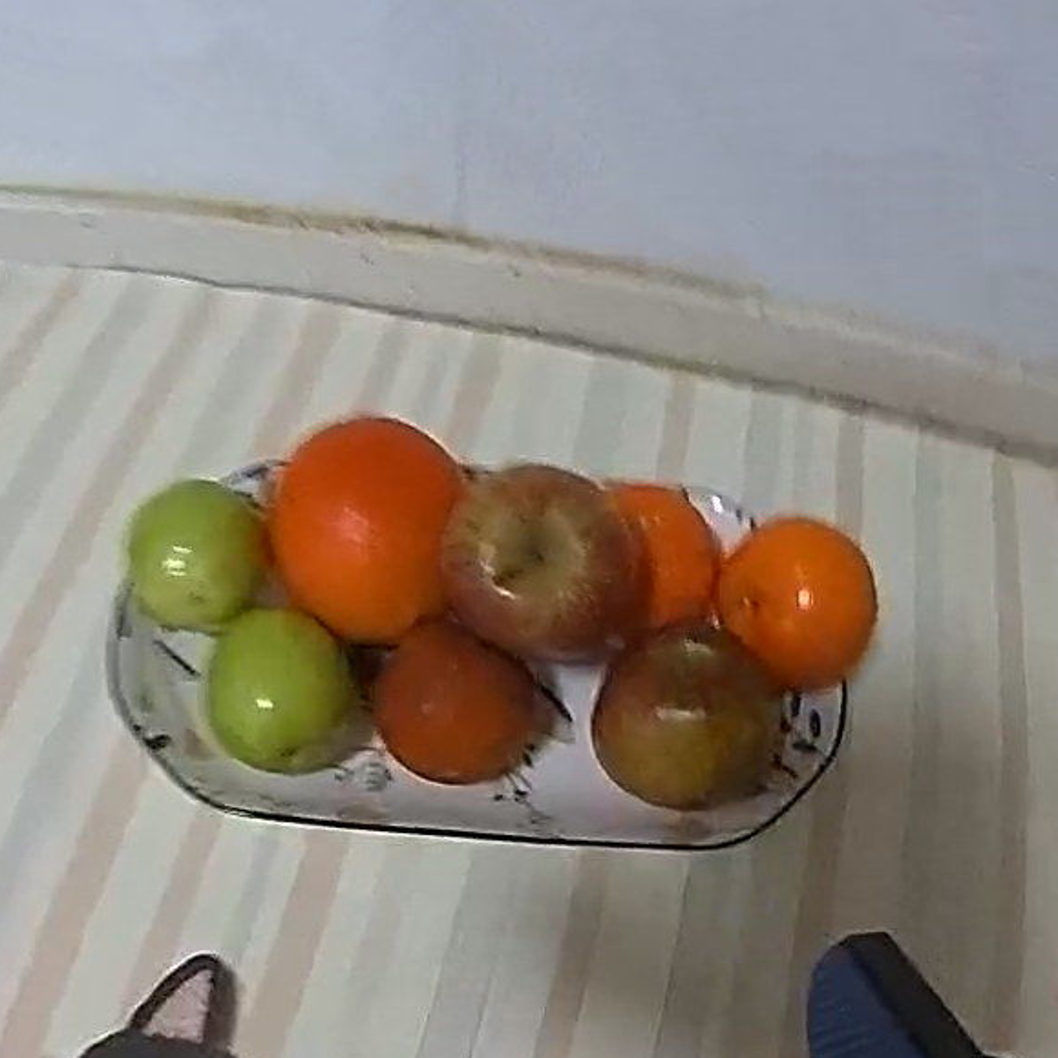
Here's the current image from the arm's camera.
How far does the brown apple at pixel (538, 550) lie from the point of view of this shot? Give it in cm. 34.6 cm
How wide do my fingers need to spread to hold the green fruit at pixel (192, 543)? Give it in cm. 5.0 cm
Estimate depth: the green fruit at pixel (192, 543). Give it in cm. 39.0 cm
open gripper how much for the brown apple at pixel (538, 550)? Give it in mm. 65 mm
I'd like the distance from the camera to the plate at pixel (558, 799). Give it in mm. 397 mm
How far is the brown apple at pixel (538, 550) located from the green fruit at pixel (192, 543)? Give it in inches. 4.9 in
